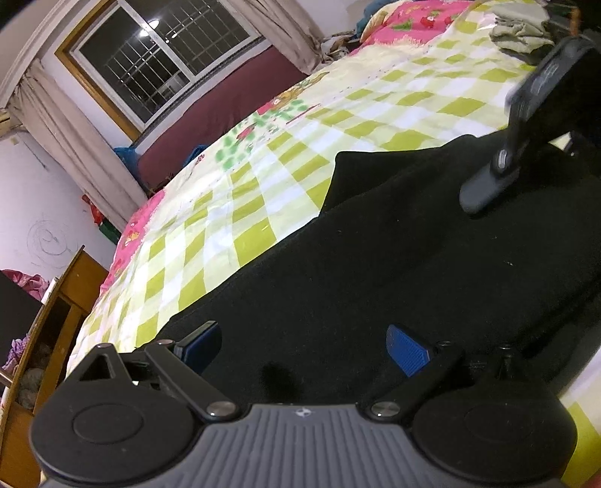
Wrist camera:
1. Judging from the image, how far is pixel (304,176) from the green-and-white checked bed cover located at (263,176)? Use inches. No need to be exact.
5
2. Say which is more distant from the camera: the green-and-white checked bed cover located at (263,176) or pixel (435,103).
green-and-white checked bed cover located at (263,176)
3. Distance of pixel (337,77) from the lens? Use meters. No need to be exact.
0.76
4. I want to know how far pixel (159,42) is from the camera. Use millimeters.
1666
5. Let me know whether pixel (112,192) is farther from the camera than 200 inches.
No.
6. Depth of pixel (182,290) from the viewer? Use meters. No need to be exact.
0.38
